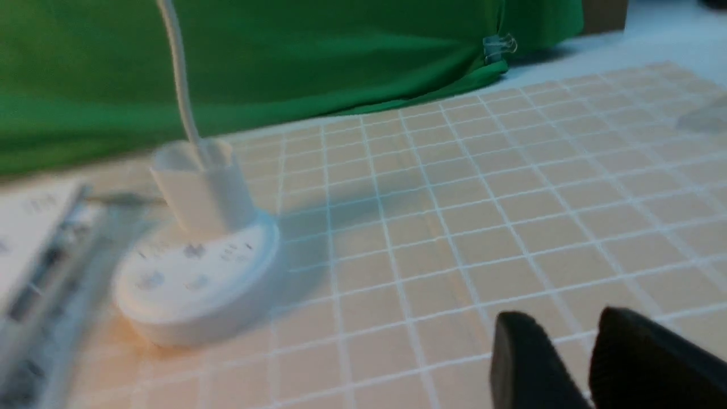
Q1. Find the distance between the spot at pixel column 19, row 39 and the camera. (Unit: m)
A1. 0.558 m

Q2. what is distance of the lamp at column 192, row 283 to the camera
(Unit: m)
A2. 0.371 m

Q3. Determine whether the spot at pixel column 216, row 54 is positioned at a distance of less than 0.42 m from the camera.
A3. no

